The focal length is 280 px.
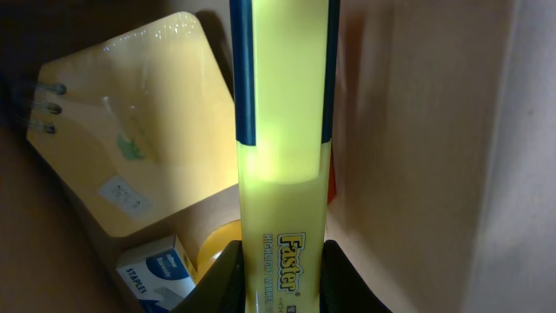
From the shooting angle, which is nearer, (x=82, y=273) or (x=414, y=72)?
(x=414, y=72)

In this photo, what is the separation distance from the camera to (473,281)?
7.9 centimetres

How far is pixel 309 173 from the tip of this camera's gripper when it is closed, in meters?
0.042

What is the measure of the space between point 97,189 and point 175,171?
1.29 inches

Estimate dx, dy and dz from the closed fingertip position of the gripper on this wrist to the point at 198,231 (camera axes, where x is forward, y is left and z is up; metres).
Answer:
(0.059, 0.044, -0.007)

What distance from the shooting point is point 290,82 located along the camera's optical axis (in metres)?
0.059

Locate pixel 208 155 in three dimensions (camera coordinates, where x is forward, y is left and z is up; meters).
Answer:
(0.131, 0.033, 0.001)

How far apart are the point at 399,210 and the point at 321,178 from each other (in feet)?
0.159

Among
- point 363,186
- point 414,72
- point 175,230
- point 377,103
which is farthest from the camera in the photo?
point 175,230

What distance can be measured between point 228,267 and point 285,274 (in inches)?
0.64

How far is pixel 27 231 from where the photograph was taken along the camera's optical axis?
0.101 meters

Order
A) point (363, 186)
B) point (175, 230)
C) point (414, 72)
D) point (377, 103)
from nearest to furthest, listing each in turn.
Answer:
point (414, 72), point (377, 103), point (363, 186), point (175, 230)

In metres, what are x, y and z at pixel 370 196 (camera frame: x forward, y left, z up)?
(0.118, -0.038, -0.016)

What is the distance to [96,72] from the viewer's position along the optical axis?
10.7cm

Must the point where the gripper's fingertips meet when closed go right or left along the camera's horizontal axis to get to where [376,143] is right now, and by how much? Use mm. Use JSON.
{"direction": "right", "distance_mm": 36}

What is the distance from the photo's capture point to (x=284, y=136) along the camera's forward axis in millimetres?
63

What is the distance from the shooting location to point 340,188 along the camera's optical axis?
0.476 feet

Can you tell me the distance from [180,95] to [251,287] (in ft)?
0.266

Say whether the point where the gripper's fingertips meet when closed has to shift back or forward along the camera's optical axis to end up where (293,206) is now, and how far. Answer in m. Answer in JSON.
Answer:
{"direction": "back", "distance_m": 0.025}

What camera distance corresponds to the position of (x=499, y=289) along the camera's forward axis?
85 mm

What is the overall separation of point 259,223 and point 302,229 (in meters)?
0.011

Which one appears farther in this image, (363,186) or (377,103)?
(363,186)

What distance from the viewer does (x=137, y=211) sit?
131 mm

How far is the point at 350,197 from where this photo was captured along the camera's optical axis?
0.448 ft

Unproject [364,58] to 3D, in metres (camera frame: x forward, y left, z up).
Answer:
(0.098, -0.029, 0.034)

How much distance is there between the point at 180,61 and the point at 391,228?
10.7 centimetres

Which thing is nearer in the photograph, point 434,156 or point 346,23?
point 434,156
